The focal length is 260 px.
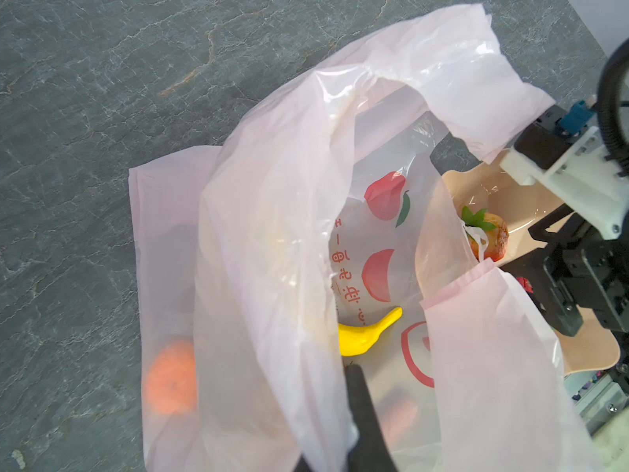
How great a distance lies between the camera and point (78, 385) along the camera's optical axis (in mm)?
280

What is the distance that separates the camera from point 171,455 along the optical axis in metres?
0.265

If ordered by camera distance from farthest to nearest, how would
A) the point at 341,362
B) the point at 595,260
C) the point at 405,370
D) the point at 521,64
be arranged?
the point at 521,64 → the point at 405,370 → the point at 595,260 → the point at 341,362

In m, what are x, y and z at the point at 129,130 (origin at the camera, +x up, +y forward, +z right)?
(0.115, 0.331, -0.215)

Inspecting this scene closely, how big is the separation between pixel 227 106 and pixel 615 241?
1.295 feet

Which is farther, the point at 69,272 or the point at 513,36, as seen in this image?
the point at 513,36

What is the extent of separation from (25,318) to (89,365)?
76 mm

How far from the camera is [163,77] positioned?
1.137 feet

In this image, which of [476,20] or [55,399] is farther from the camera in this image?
[55,399]

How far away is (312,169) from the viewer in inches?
3.45

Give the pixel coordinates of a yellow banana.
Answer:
(365,333)

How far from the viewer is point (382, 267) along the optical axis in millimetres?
286

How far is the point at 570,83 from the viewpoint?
0.404 metres

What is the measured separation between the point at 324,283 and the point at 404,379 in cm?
22.0

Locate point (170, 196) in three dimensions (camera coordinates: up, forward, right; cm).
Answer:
(4.2, 31.9, -16.2)

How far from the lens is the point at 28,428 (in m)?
0.272

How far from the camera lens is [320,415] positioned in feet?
0.225

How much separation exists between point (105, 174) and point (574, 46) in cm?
73.9

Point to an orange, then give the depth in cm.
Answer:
(170, 378), 28.1 cm
